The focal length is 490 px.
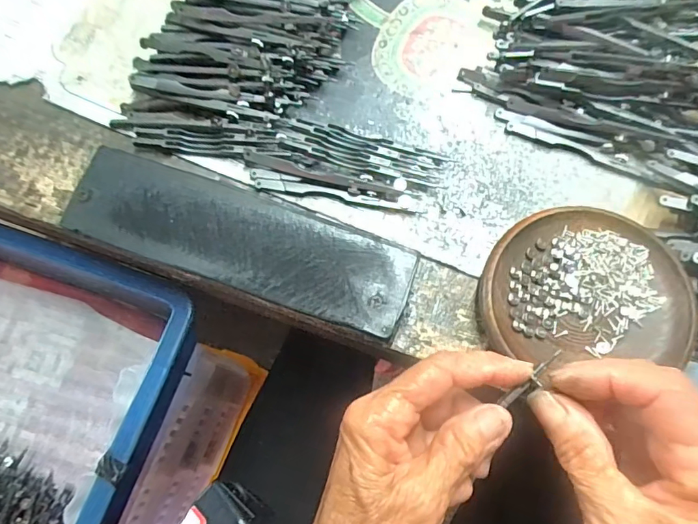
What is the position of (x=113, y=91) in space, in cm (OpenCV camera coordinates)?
(-15.8, -11.3, 33.8)

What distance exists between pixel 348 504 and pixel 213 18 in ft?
0.989

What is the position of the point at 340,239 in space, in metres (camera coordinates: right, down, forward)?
(-0.005, -0.012, 0.292)

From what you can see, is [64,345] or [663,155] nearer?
[663,155]

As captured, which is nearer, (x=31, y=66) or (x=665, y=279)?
(x=665, y=279)

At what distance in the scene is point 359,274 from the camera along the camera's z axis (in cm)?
28.5

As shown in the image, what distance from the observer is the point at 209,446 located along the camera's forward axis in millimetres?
558

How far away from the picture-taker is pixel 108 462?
0.295 metres

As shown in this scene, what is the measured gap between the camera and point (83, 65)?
13.69 inches

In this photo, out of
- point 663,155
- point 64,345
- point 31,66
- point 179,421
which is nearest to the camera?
point 663,155

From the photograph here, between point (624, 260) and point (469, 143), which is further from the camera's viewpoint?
point (469, 143)

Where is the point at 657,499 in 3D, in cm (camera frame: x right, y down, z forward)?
(11.5, 8.9, 17.4)

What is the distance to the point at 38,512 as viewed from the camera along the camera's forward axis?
1.007ft

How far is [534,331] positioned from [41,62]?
14.49 inches

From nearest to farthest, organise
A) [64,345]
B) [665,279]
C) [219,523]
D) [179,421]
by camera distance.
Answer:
1. [219,523]
2. [665,279]
3. [64,345]
4. [179,421]

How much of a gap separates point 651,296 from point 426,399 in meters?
0.166

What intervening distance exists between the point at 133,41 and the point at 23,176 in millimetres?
120

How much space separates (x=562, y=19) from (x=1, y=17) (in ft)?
1.232

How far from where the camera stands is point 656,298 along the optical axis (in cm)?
27.4

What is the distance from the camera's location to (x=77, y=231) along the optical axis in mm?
297

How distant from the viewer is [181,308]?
0.325 m

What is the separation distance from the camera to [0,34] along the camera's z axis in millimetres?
352

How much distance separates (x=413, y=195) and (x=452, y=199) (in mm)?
25
